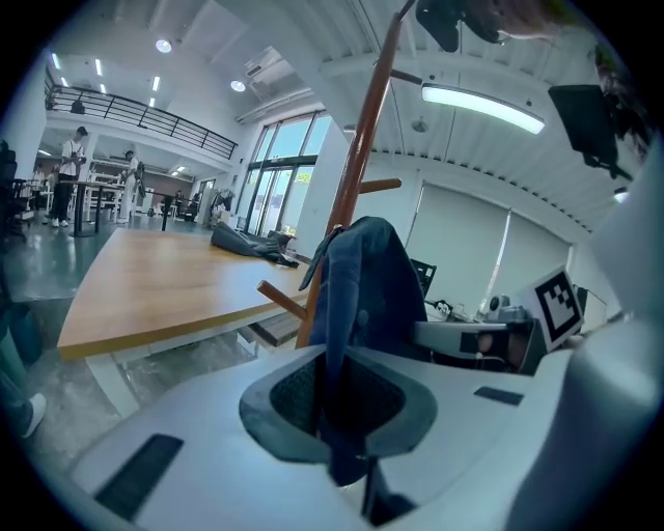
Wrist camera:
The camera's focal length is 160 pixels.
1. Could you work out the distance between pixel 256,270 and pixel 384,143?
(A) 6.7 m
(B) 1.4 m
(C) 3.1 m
C
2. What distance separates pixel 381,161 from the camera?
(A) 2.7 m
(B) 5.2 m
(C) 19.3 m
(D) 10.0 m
A
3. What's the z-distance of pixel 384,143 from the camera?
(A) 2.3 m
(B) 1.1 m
A
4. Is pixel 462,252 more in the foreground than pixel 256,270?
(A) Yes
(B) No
B
